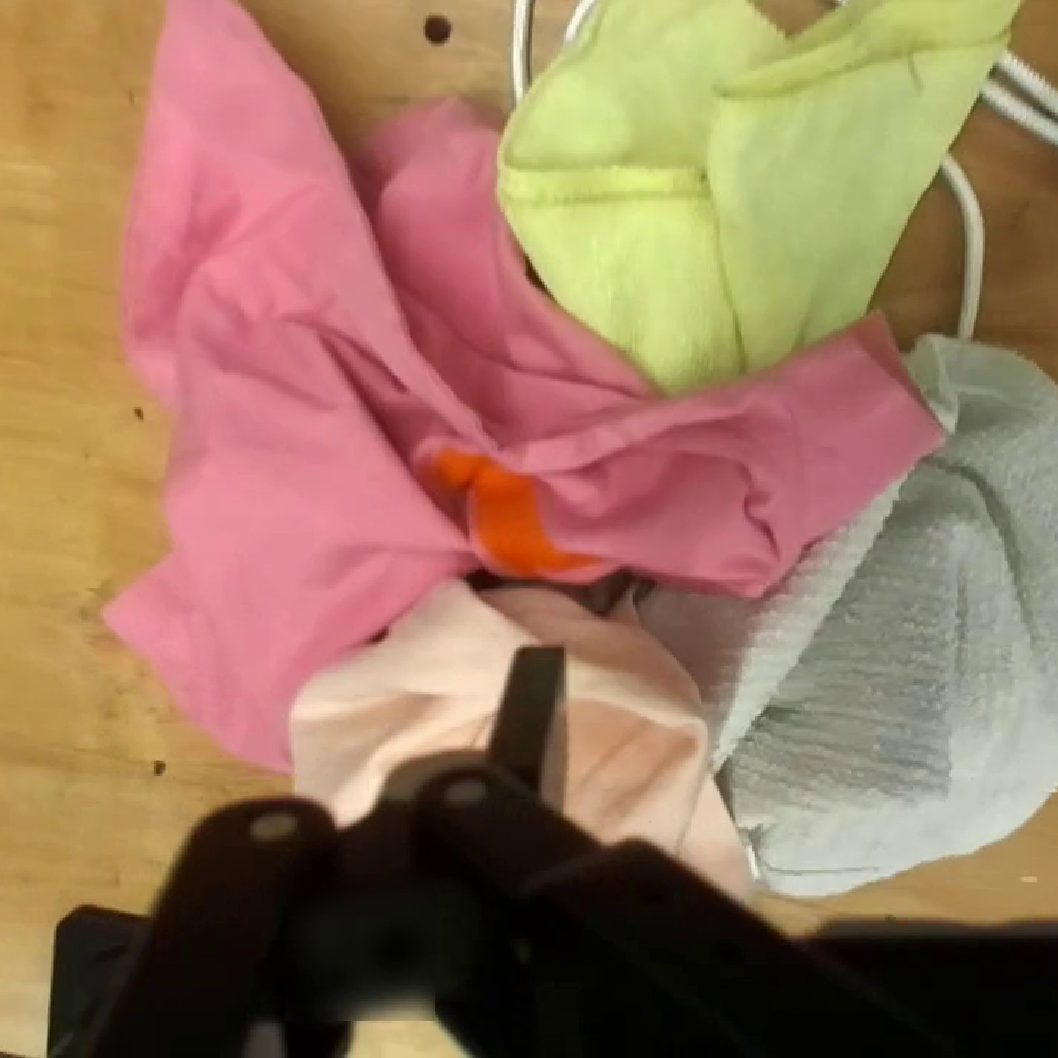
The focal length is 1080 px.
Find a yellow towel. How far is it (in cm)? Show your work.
Location: (619, 219)
Edges: (497, 196), (922, 196)
Span in pixels = 922 − 497 = 425 px
True span ≈ 12.9 cm
Distance = focal length × true span / span in pixels = 1080 × 12.9 / 425 = 32.8 cm
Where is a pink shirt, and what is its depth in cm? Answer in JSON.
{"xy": [269, 469], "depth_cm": 32.2}
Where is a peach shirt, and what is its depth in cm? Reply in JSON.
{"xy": [637, 733], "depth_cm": 27.7}
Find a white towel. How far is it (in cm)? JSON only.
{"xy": [958, 631], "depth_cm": 30.9}
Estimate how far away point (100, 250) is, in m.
0.396
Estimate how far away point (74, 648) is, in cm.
43.0
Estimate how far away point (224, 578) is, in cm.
33.8
